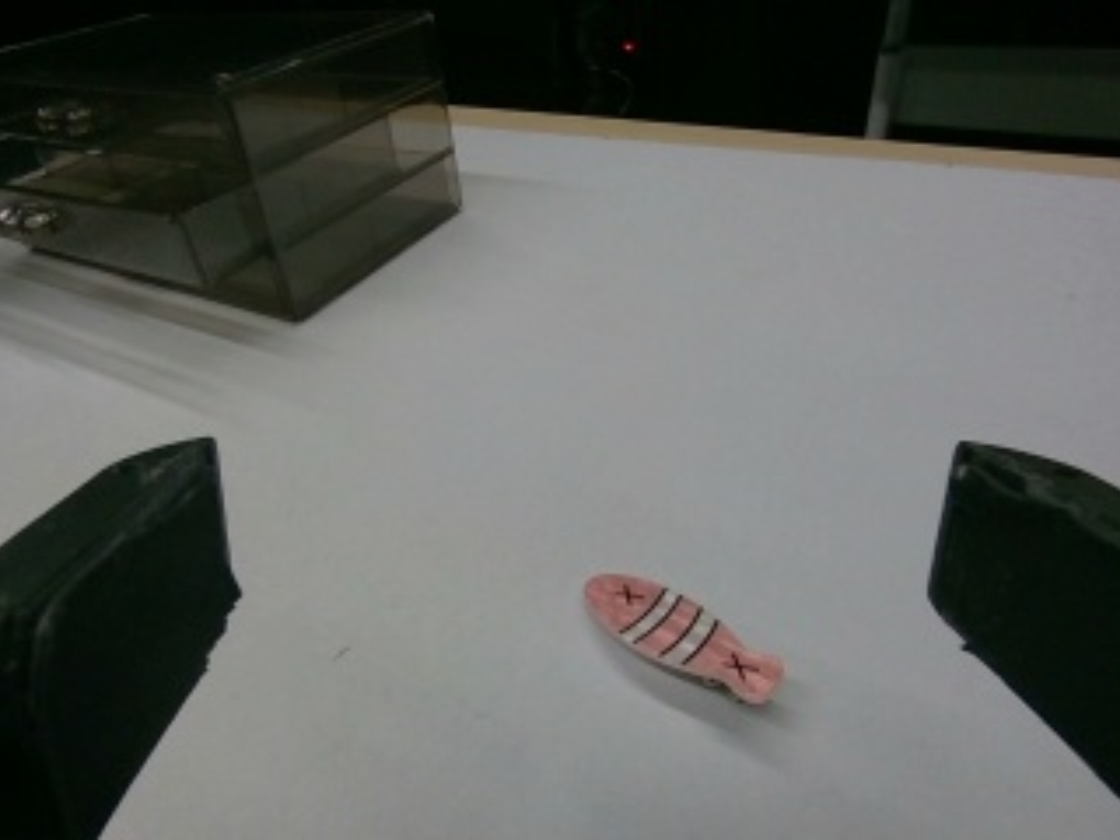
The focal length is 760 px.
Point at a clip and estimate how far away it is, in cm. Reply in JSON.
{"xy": [680, 631], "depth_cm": 18.4}
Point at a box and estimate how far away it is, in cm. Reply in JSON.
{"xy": [204, 148], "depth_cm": 30.5}
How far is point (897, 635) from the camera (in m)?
0.182
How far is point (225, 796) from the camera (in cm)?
17.1
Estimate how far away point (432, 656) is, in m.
0.194
